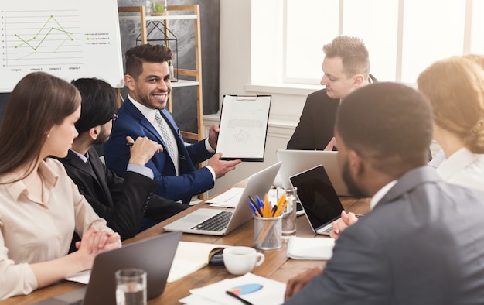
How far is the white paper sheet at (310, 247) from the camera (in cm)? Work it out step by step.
Opposite edges: (286, 248), (333, 249)
Actual size across the view ≈ 14.2 cm
Size in the image = √((333 - 286)² + (249 - 248)²) = 47 px
Focal length ≈ 650 px
Depth = focal length × actual size / size in the image = 650 × 14.2 / 47 = 196.4 cm
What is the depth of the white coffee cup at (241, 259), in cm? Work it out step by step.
Opposite edges: (223, 259), (264, 259)
Actual size across the view ≈ 11.4 cm
Size in the image = 264 - 223 = 41 px
Depth = focal length × actual size / size in the image = 650 × 11.4 / 41 = 180.7 cm
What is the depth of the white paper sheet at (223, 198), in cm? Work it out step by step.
Opposite edges: (210, 206), (244, 188)
Actual size across the view ≈ 15.5 cm
Size in the image = √((244 - 210)² + (206 - 188)²) = 38 px
Depth = focal length × actual size / size in the image = 650 × 15.5 / 38 = 265.1 cm
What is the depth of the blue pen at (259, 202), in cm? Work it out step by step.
Opposite edges: (257, 195), (261, 207)
Actual size across the view ≈ 4.0 cm
Size in the image = √((261 - 257)² + (207 - 195)²) = 13 px
Depth = focal length × actual size / size in the image = 650 × 4.0 / 13 = 200.0 cm
